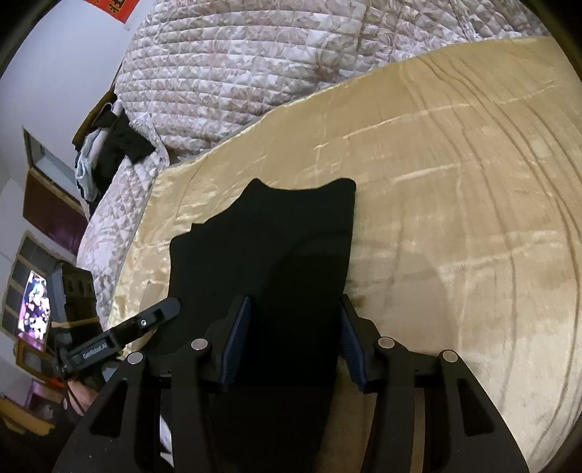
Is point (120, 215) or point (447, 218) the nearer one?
point (447, 218)

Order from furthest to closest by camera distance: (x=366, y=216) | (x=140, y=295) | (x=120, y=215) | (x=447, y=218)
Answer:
1. (x=120, y=215)
2. (x=140, y=295)
3. (x=366, y=216)
4. (x=447, y=218)

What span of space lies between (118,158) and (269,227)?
618 millimetres

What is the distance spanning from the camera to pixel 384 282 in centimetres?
10.6

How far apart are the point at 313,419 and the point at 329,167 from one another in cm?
18.0

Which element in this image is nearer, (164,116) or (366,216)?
(366,216)

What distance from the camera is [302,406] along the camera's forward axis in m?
0.088

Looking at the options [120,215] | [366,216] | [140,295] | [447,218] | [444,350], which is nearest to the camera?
[444,350]

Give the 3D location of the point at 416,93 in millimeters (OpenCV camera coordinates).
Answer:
(126, -150, 158)

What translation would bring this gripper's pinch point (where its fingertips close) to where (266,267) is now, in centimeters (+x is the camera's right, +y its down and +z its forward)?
(-1.7, -2.1, 1.8)

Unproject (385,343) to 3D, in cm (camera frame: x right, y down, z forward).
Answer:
(3.6, 3.7, 7.2)

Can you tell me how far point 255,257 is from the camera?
15.7cm

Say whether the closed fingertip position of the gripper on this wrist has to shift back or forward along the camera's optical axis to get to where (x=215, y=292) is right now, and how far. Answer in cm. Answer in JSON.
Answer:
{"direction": "forward", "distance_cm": 3.1}

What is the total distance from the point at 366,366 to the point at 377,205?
0.323ft

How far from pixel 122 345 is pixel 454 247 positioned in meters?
0.224

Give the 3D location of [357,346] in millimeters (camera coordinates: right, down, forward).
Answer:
(25, 38, 75)

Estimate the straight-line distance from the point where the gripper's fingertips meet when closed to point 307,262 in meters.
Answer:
0.028

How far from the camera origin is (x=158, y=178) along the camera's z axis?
499mm

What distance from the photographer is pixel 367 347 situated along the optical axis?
0.239 feet

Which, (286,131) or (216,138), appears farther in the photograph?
(216,138)

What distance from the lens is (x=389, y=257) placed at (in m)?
0.111

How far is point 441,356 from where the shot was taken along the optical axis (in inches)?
2.41

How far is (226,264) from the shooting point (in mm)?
170

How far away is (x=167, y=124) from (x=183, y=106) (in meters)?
0.074

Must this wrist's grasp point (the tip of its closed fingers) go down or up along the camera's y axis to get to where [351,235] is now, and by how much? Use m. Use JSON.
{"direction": "up", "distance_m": 0.041}

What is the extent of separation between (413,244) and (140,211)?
57.3cm

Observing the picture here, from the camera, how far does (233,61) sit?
31.9 cm
